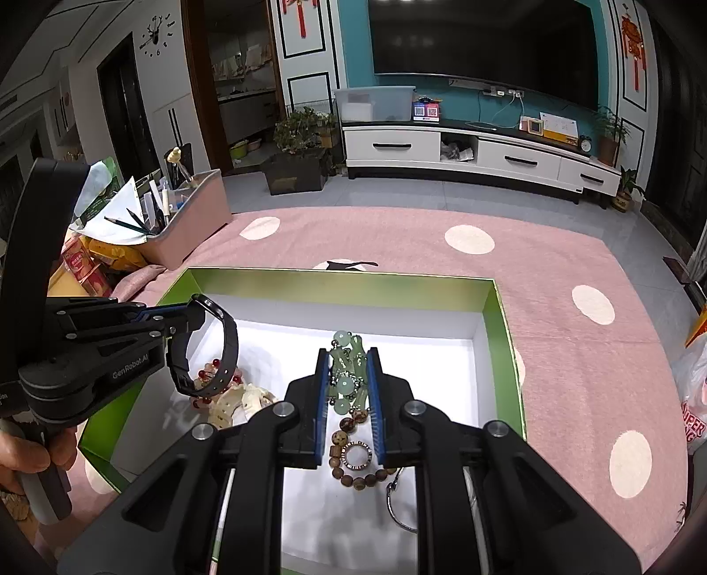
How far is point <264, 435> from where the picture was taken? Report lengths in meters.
Around 0.061 m
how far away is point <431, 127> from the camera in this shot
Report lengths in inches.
Around 53.7 in
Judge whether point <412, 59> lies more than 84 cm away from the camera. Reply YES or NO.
YES
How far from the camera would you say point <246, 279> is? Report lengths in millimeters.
Around 228 mm
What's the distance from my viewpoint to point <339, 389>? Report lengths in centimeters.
Around 11.3 cm
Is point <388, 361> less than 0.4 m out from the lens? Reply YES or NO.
YES
